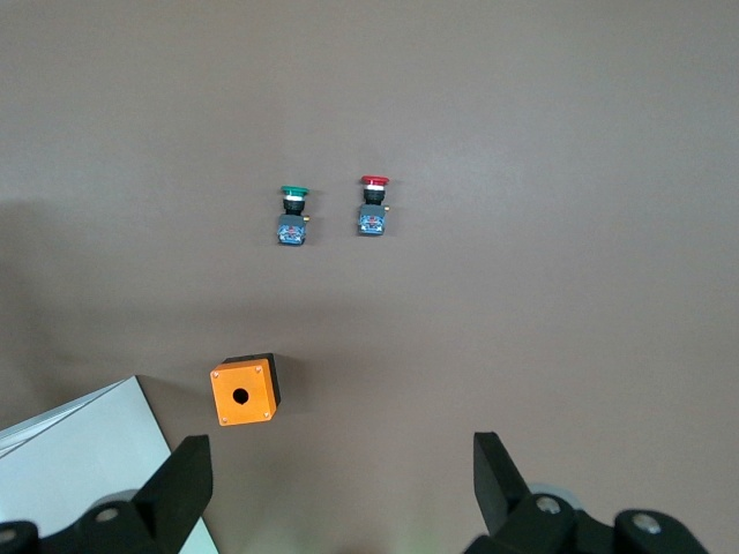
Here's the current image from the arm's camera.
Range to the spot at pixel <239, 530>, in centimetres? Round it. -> 69 cm
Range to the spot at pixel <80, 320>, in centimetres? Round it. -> 66 cm
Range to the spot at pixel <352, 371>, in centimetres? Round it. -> 66 cm
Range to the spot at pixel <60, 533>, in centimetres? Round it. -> 11 cm
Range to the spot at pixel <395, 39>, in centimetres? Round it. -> 60 cm
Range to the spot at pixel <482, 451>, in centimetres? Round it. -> 14 cm
